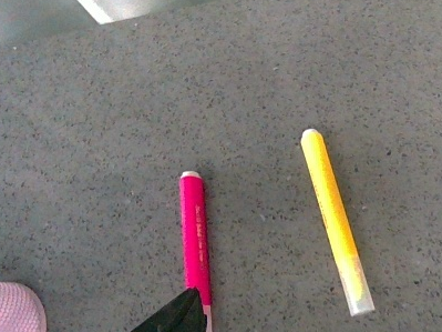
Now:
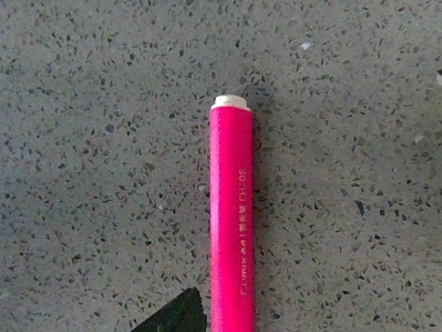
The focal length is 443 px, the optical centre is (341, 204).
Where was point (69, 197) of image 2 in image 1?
[105, 241]
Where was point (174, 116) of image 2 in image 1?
[162, 189]
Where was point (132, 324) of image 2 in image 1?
[142, 305]
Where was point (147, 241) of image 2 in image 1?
[149, 256]
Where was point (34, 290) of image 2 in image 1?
[85, 296]
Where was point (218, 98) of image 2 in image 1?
[183, 173]
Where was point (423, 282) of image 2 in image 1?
[299, 249]
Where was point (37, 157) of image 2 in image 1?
[87, 223]
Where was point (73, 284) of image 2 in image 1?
[108, 289]
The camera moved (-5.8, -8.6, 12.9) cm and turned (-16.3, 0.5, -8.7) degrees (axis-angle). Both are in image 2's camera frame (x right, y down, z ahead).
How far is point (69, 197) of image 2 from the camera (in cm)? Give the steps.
Match in image 1: (105, 241)
Lens distortion: small
Without the rotation = (105, 241) rotated by (16.3, -0.5, 8.7) degrees = (100, 76)
Shift in y = 76 - 197 = -121 px
Pixels from centre = 76 - 204 = -128 px
Depth = (focal length · move down - pixels from centre · move ahead) / shift = (443 · (-8.6) - (-128) · 12.9) / (-121) = (-3809.8 - (-1651.2)) / (-121) = -2158.6 / (-121) = 17.8 cm
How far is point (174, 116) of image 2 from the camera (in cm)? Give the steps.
Match in image 1: (162, 189)
Lens distortion: small
Without the rotation = (162, 189) rotated by (16.3, -0.5, 8.7) degrees = (161, 28)
Shift in y = 28 - 116 = -88 px
Pixels from centre = 28 - 204 = -176 px
Depth = (focal length · move down - pixels from centre · move ahead) / shift = (443 · (-8.6) - (-176) · 12.9) / (-88) = (-3809.8 - (-2270.4)) / (-88) = -1539.4 / (-88) = 17.5 cm
